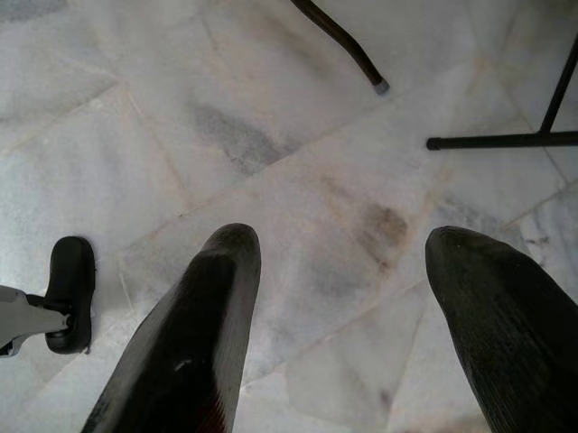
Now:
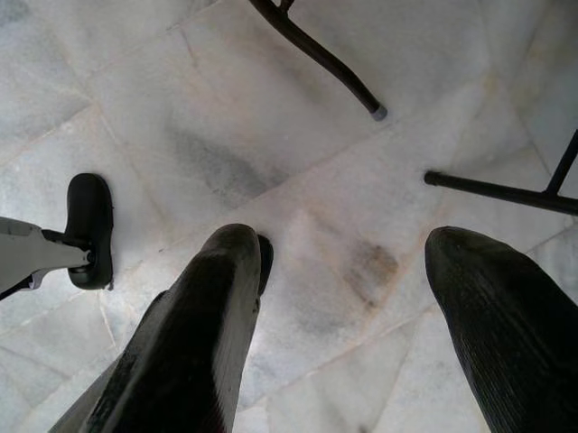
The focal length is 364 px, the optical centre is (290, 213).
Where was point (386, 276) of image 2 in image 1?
[397, 237]
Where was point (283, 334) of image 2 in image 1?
[300, 297]
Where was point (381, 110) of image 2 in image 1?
[383, 83]
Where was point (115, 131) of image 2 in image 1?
[140, 106]
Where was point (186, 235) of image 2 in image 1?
[205, 201]
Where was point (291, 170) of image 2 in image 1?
[303, 139]
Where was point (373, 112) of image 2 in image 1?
[376, 84]
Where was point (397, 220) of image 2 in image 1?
[404, 184]
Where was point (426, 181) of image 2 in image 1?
[428, 148]
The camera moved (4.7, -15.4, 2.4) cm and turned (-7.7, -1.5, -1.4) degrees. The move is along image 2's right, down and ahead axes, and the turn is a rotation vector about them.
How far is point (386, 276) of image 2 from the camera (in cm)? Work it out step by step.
Match in image 1: (397, 237)
Lens distortion: small
Corrected for the turn = (397, 237) rotated by (7.7, 1.5, 1.4) degrees = (407, 191)
Shift in y = 191 - 276 = -85 px
Pixels from centre = 191 - 213 = -22 px
Depth = (focal length · move down - pixels from centre · move ahead) / shift = (364 · (-15.4) - (-22) · 2.4) / (-85) = (-5605.6 - (-52.8)) / (-85) = -5552.8 / (-85) = 65.3 cm
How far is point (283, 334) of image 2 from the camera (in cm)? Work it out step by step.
Match in image 1: (300, 297)
Lens distortion: small
Corrected for the turn = (300, 297) rotated by (7.7, 1.5, 1.4) degrees = (308, 247)
Shift in y = 247 - 334 = -87 px
Pixels from centre = 247 - 213 = 34 px
Depth = (focal length · move down - pixels from centre · move ahead) / shift = (364 · (-15.4) - 34 · 2.4) / (-87) = (-5605.6 - 81.6) / (-87) = -5687.2 / (-87) = 65.4 cm
